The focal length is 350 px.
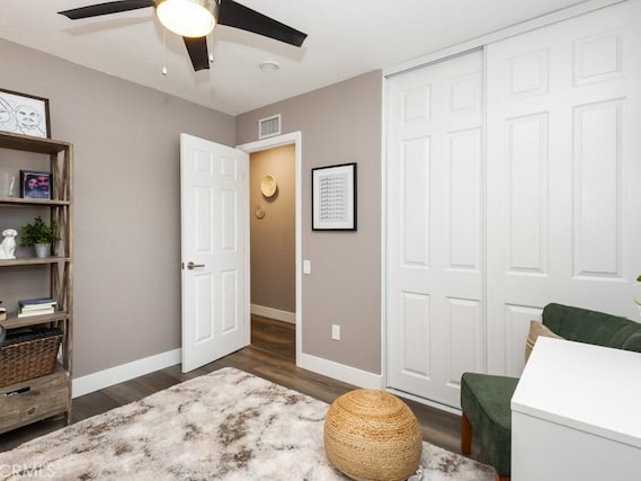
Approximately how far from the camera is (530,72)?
2214mm

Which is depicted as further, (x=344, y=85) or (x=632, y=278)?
(x=344, y=85)

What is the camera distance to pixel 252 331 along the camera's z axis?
175 inches

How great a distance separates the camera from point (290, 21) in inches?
85.4

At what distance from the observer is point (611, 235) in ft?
6.53

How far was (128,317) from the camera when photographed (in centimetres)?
297

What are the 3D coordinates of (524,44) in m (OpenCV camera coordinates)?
(1.25, -1.20, 2.22)

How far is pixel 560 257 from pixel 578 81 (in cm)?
100

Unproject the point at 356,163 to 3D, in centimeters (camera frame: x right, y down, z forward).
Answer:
(29, -63, 294)

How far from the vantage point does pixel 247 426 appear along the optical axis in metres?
2.18

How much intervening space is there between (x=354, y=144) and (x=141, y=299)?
7.44 ft

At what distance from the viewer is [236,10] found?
1540 mm

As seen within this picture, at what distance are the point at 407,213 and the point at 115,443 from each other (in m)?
2.40

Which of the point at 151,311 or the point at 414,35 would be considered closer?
the point at 414,35

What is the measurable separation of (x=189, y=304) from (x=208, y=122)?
6.07 feet

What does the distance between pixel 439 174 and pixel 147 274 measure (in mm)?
2571

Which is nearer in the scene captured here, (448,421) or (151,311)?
(448,421)

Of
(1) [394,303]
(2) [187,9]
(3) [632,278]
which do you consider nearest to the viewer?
(2) [187,9]

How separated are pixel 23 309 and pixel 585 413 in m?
2.85

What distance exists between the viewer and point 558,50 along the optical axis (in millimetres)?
2122

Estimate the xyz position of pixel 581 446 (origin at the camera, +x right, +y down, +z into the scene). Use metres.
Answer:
(0.59, 0.46, 0.82)

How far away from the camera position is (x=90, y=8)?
156cm

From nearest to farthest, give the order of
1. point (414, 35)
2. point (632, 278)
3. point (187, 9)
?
point (187, 9) → point (632, 278) → point (414, 35)
